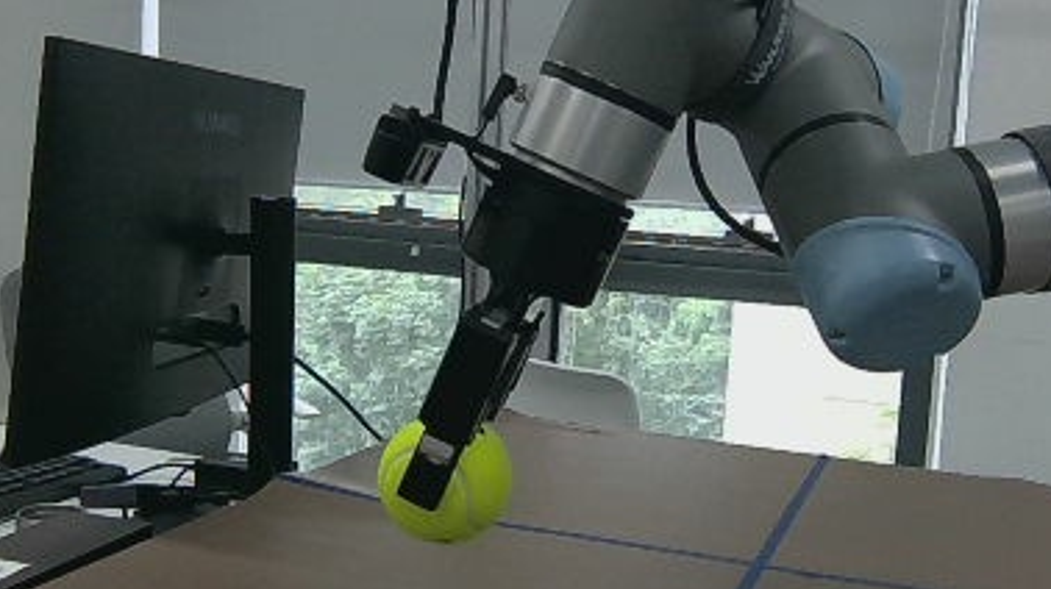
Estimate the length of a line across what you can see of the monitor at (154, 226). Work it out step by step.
Physical size ~ 31.3 cm
Edge pixels: (147, 426), (161, 59)
Size in pixels = sqrt((161 - 147)**2 + (426 - 59)**2) = 367 px
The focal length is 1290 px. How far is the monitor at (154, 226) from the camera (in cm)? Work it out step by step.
Depth = focal length * physical size / size in pixels = 1290 * 31.3 / 367 = 110.0 cm
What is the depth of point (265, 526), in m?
0.944
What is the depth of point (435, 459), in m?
0.596
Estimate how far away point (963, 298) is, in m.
0.542
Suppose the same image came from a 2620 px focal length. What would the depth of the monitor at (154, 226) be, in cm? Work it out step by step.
Depth = focal length * physical size / size in pixels = 2620 * 31.3 / 367 = 223.4 cm
